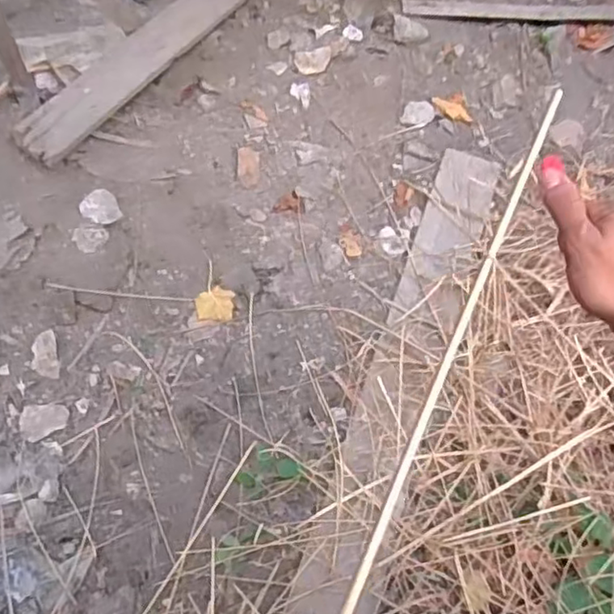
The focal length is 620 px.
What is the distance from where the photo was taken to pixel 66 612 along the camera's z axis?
737 millimetres

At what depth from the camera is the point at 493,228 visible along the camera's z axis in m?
1.089

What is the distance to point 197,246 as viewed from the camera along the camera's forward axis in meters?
1.046

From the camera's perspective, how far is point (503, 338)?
0.961 m

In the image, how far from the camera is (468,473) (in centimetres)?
83.8

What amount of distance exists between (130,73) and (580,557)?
1.056 meters

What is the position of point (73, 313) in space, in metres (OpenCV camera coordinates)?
(-0.365, 0.015, 0.971)

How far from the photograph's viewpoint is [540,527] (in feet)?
2.648

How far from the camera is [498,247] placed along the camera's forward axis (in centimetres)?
105.2

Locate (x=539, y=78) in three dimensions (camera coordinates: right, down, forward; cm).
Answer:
(45.2, -43.6, 128.2)

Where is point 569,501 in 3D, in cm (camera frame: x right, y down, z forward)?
(35.1, 26.1, 80.6)

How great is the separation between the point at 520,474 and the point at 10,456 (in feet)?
2.333

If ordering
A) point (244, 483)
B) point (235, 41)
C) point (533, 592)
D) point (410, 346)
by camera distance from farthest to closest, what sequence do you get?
point (235, 41), point (410, 346), point (244, 483), point (533, 592)

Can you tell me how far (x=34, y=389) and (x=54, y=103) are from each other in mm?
491

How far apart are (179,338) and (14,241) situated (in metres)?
0.306

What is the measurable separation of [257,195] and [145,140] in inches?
8.52

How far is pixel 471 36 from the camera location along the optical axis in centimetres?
130.6

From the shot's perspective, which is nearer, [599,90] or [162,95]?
[162,95]

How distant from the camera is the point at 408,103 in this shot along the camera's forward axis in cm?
122.1

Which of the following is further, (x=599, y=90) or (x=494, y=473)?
(x=599, y=90)

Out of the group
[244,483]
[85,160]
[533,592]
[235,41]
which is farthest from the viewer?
[235,41]

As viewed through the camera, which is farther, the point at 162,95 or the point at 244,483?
the point at 162,95

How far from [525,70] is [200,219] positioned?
2.355 ft
